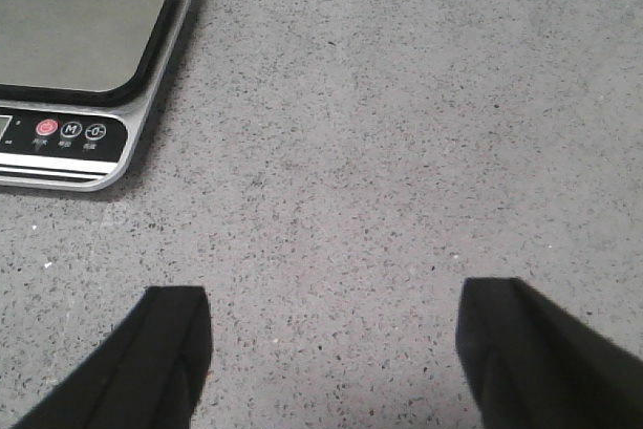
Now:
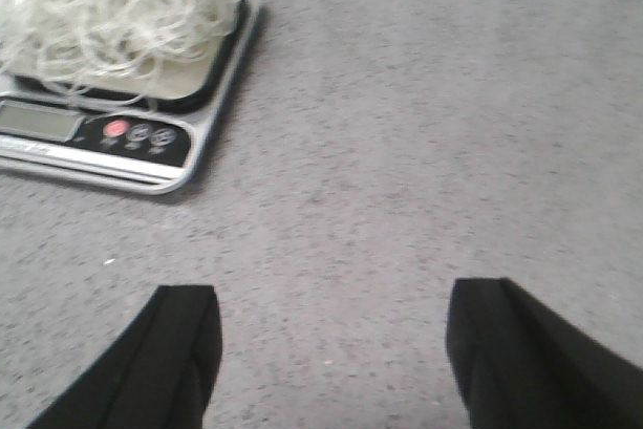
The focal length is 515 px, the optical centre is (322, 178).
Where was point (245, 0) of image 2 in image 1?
out of view
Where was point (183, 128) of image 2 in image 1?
[117, 121]
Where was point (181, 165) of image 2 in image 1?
[118, 159]
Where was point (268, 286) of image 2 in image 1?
[214, 274]
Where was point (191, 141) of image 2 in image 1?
[126, 133]
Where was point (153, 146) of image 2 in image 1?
[87, 142]
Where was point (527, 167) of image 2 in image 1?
[471, 131]
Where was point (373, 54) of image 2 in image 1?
[314, 30]
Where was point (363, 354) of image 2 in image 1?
[313, 332]
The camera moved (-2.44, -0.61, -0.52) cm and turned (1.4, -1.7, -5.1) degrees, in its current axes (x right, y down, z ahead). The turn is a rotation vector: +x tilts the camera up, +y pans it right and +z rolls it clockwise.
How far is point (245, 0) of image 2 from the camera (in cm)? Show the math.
Match in image 1: out of view, so can't triangulate
Depth ≈ 37.4 cm
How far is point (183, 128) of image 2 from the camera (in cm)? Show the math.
Match in image 1: (117, 121)
Lens distortion: small
With the camera's turn undone = (117, 121) rotated by (-1.4, 1.7, 5.1) degrees = (140, 117)
Parallax in x = 140 - 183 = -43 px
Pixels from centre = 140 - 322 = -182 px
Depth = (focal length × move right - pixels from centre × move ahead) / parallax = (515 × (-2.44) - (-182) × (-0.52)) / (-43) = (-1256.6 - 94.64) / (-43) = -1351.24 / (-43) = 31.4 cm
